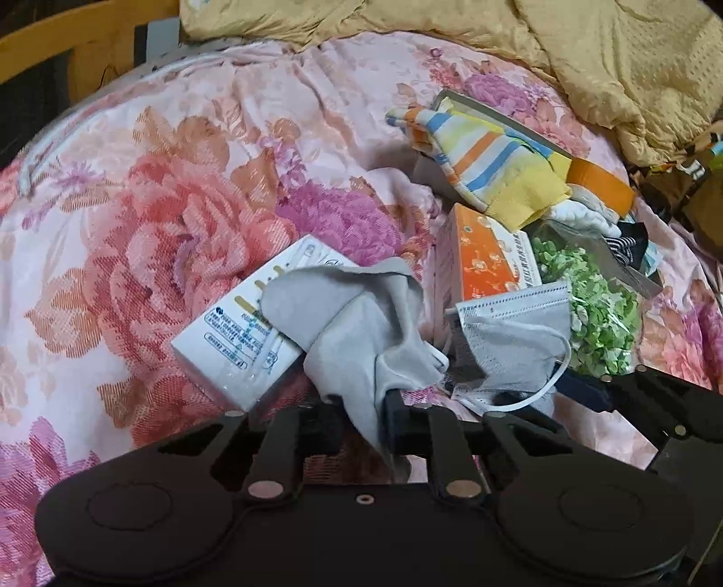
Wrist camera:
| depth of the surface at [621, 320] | 23.4cm |
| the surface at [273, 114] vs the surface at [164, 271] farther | the surface at [273, 114] |
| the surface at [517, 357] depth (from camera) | 17.4cm |
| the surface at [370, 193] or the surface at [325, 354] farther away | the surface at [370, 193] |
